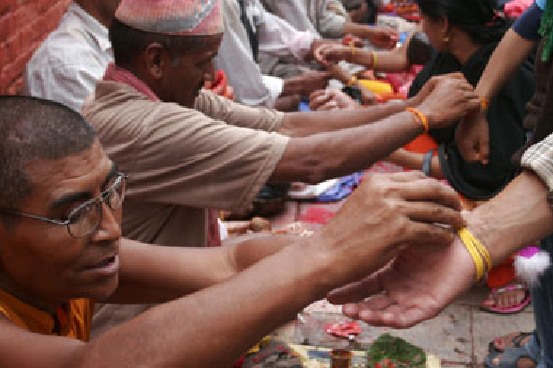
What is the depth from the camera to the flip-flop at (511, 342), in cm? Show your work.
Edges: (488, 347), (533, 334)
Physical size across the line of sight ≈ 23.0 cm
Size in pixels = √((533 − 488)² + (347 − 334)²) = 47 px
Focal length ≈ 740 px
Depth = focal length × physical size / size in pixels = 740 × 23.0 / 47 = 362.1 cm
